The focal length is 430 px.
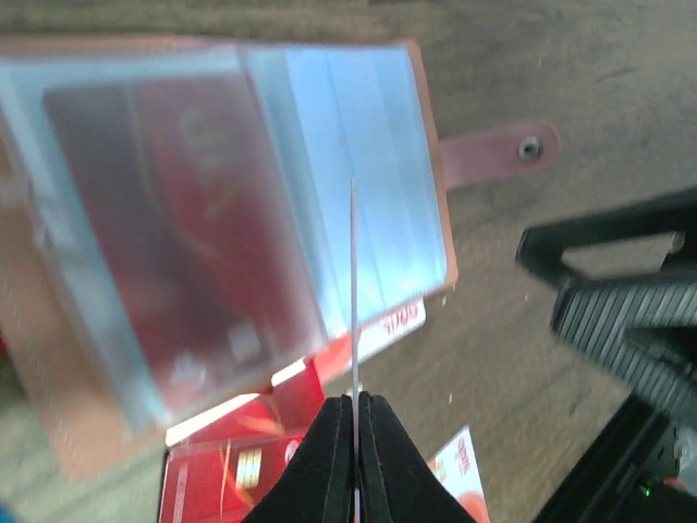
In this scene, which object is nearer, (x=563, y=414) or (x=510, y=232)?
(x=510, y=232)

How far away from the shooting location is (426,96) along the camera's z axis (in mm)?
182

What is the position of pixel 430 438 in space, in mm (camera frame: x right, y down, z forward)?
(37, 82, 202)

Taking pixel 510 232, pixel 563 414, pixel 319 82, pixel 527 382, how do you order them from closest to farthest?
pixel 319 82, pixel 510 232, pixel 527 382, pixel 563 414

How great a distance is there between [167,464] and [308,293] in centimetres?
6.7

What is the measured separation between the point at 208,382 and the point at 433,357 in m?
0.111

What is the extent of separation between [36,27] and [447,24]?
0.507 feet

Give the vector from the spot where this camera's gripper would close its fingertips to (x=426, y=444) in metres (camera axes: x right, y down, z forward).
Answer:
(0.034, 0.049, 0.105)

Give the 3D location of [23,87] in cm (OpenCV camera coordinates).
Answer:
(-7.3, -3.9, 9.3)

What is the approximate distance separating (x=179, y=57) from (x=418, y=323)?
136 mm

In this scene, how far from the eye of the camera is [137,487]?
4.88 inches

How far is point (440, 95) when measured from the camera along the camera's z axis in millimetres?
189

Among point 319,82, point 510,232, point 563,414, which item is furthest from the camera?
point 563,414

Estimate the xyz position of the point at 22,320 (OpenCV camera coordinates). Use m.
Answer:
(-0.075, 0.013, 0.095)

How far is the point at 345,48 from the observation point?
147 mm

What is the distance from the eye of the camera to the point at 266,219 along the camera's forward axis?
0.130 meters

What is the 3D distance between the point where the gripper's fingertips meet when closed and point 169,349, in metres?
0.055

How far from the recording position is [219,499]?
13.8 centimetres

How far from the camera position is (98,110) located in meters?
0.102

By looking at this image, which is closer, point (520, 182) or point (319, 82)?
point (319, 82)

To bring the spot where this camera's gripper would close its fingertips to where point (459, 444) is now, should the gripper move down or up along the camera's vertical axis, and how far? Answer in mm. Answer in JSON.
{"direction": "down", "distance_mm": 56}

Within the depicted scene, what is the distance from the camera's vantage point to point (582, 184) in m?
0.274

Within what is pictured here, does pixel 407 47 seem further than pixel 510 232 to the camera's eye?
No

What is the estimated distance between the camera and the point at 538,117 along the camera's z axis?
23.8 centimetres

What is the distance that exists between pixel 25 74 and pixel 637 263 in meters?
0.391

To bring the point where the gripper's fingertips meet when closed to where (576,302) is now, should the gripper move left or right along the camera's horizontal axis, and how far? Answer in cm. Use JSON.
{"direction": "right", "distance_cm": 5.4}

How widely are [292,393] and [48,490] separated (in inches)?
2.87
